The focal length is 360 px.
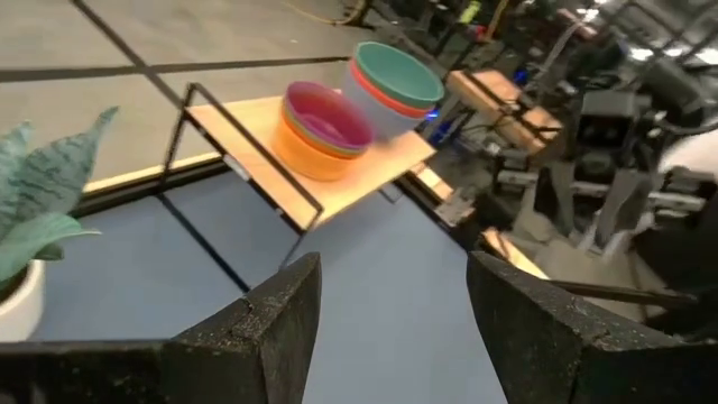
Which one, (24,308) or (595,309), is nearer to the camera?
(595,309)

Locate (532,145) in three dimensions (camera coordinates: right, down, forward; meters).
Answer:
(0.891, -0.315, 1.898)

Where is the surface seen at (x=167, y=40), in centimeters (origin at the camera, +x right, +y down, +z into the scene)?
(-122.9, -103.8, 226.9)

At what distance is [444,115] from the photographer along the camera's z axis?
2.766m

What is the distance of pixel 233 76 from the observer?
236.7cm

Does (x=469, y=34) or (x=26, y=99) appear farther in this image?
(x=469, y=34)

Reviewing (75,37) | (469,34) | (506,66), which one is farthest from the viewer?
(469,34)

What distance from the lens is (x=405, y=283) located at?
2.060 ft

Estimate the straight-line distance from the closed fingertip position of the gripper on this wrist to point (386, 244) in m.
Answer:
0.568

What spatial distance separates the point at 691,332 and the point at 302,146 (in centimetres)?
76.8

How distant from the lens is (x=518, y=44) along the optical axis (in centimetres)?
349.5

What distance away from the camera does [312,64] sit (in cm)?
322.6

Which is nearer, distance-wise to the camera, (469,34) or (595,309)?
(595,309)

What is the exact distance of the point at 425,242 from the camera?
0.742m

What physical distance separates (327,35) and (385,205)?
3.705 meters

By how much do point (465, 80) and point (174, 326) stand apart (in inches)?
78.28

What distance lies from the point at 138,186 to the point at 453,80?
186.6cm

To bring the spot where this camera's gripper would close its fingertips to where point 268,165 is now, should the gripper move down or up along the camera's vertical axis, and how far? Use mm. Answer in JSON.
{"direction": "up", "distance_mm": 64}

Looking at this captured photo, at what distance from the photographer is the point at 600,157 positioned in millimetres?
367

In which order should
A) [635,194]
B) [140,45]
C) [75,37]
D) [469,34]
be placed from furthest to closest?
1. [469,34]
2. [140,45]
3. [75,37]
4. [635,194]

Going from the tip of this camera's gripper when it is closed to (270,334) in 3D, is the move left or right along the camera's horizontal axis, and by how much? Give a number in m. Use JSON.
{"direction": "left", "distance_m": 0.026}

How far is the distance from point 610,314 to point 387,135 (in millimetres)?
527

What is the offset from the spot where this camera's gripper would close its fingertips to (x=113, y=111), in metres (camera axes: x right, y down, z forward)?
(-0.199, -0.090, 0.164)

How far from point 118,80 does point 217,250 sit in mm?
1794

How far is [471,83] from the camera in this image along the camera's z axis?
2.039 metres

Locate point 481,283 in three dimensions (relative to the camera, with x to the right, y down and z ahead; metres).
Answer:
(0.031, 0.021, 0.095)

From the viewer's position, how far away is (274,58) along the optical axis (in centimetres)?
287.7
